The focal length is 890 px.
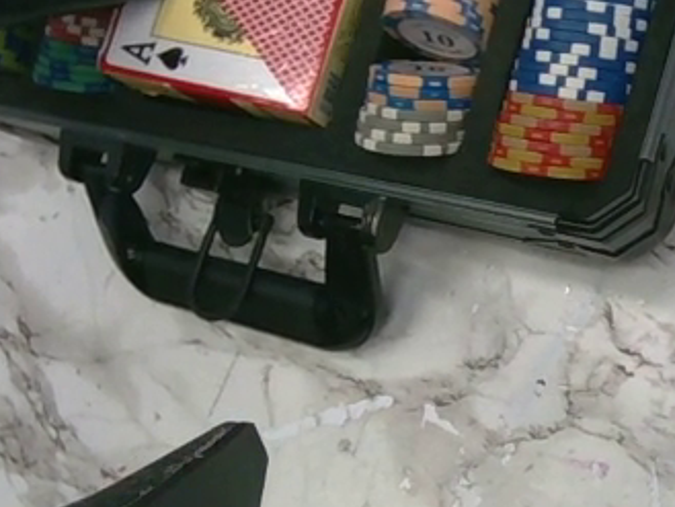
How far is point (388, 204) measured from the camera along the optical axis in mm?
312

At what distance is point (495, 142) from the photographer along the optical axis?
0.281 metres

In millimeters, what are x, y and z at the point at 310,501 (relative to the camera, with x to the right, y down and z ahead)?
(-10, 98, 356)

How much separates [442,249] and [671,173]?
0.103 m

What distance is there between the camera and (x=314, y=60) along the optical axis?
1.073 ft

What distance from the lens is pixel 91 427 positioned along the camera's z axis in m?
0.424

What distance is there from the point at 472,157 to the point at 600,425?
10.4cm

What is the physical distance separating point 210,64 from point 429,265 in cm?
10.8

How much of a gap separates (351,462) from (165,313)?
11.6 centimetres

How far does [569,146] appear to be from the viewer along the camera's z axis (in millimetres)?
265

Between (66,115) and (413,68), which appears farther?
(66,115)

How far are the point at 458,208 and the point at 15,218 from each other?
26.6 centimetres

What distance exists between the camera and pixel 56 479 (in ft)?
1.403

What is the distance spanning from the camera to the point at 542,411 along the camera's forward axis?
31.4 cm

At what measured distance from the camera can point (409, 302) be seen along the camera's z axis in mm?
353

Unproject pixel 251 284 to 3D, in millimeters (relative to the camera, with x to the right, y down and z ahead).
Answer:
(-31, 13, 364)

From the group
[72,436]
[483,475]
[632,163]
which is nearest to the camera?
[632,163]

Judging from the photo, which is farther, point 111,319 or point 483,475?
point 111,319

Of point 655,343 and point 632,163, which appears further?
point 655,343

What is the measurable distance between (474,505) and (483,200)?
0.115 m

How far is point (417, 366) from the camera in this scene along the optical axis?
345 mm

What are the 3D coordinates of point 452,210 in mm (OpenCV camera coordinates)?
(39, -14, 299)

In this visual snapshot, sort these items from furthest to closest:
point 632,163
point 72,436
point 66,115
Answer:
1. point 72,436
2. point 66,115
3. point 632,163
